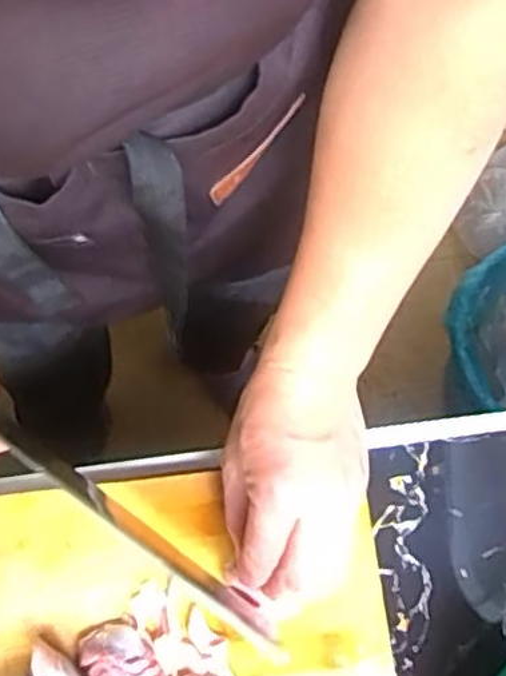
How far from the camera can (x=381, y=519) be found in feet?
1.650

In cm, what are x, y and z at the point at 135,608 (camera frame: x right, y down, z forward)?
(-6.8, 15.5, 46.7)

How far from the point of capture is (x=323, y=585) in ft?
1.411

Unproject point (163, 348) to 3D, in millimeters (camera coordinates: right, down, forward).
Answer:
(-143, 15, 1271)

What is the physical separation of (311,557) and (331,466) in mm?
49

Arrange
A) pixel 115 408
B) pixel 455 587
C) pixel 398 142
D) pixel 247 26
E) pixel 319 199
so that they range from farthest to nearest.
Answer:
pixel 115 408 > pixel 455 587 > pixel 319 199 > pixel 398 142 > pixel 247 26

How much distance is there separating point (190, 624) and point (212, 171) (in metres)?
0.255

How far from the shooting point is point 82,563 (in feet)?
1.568

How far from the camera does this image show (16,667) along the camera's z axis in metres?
0.460

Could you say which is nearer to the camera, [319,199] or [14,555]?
[319,199]

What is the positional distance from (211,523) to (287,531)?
0.083 m

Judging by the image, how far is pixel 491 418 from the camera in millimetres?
499

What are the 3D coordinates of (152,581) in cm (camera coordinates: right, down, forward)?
(-5.8, 14.1, 47.1)

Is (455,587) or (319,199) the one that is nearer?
(319,199)

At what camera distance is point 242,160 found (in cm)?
39.3

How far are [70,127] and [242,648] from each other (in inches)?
12.56

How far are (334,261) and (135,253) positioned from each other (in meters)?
0.124

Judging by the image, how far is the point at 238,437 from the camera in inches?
17.01

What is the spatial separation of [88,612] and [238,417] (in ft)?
0.485

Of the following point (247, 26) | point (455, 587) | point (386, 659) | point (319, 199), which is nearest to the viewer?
point (247, 26)

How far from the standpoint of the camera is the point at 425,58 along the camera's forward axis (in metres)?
0.325

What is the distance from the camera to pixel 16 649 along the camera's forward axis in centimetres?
46.3

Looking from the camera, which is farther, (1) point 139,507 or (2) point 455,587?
(2) point 455,587
